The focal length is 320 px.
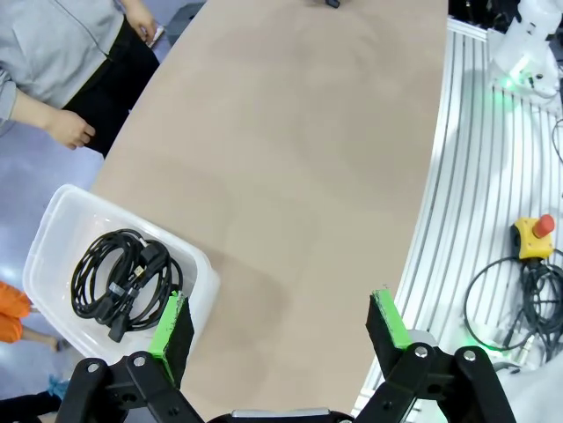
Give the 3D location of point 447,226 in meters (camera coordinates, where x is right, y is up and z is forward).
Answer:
(0.338, -0.016, 0.584)

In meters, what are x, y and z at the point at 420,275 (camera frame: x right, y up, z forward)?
(0.271, -0.110, 0.569)

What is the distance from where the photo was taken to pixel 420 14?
568 mm

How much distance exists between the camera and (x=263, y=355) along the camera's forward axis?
17.20 inches

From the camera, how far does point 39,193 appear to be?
5.855 ft

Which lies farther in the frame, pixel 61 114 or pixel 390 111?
pixel 61 114

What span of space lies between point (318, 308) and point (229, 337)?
0.458 ft

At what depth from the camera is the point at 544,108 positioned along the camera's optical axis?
1.986 feet

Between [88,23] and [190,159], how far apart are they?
510 mm

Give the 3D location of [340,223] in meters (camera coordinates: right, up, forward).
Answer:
(0.092, -0.008, 0.473)

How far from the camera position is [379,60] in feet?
1.789

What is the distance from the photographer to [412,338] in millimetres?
101

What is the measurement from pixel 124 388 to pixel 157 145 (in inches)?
22.00

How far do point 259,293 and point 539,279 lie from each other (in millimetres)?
577

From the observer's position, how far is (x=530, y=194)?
56.3 cm

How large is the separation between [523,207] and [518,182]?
0.192 feet

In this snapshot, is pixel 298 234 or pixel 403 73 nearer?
pixel 298 234

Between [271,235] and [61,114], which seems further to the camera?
[61,114]

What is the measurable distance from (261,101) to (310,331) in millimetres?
403

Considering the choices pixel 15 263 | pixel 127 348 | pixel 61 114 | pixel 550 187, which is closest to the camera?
pixel 127 348

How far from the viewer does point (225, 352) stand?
0.447 meters

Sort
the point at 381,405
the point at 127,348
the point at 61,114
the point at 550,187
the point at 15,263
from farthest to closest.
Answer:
the point at 15,263, the point at 61,114, the point at 550,187, the point at 127,348, the point at 381,405

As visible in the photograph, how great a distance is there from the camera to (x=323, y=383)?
412 millimetres
